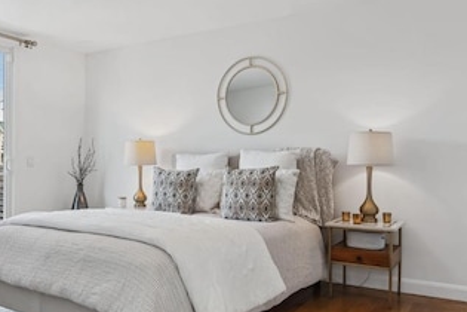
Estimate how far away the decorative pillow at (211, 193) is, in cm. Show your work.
Edge pixels: (213, 169), (203, 212)
True span ~ 39.2 cm
Apparent span = sqrt((213 - 203)**2 + (212 - 169)**2) = 44 px
Focal length ~ 430 px
Depth = focal length * true span / apparent span = 430 * 39.2 / 44 = 383.1 cm
